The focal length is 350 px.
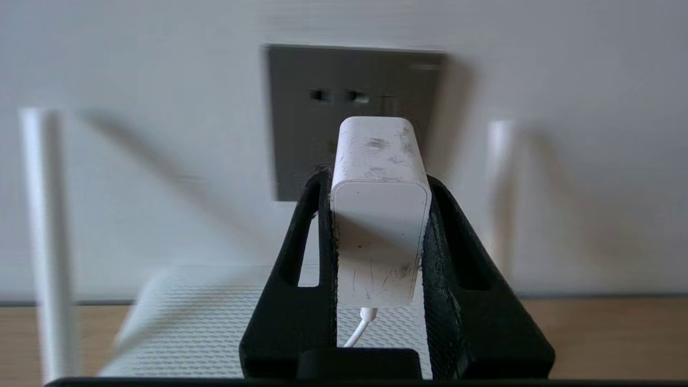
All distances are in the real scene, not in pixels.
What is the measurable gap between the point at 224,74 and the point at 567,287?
295 millimetres

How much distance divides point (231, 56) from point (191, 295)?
15.0 centimetres

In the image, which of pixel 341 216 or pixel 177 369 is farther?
pixel 177 369

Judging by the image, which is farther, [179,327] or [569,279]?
[569,279]

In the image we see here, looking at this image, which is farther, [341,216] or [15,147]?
[15,147]

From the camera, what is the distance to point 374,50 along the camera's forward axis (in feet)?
0.558

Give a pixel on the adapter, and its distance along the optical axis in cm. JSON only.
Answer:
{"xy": [380, 215], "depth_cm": 10.5}

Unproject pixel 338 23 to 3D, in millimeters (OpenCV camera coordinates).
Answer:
(-4, -84, 167)

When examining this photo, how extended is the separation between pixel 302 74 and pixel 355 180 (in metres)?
0.095

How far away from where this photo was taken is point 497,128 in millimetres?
210

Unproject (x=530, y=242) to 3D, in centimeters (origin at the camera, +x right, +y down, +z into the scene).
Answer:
(14.5, 3.4, 27.4)

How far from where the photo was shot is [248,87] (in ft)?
0.596

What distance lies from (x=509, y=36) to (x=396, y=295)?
0.147 metres

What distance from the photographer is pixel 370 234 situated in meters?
0.109

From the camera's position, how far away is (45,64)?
0.545 ft

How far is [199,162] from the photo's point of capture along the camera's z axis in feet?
0.669

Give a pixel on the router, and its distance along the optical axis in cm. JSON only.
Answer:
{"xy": [214, 312], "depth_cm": 21.3}

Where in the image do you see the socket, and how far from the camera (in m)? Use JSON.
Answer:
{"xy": [354, 108], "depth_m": 0.185}

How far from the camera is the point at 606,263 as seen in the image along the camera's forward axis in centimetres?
28.9

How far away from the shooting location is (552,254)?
0.925 ft
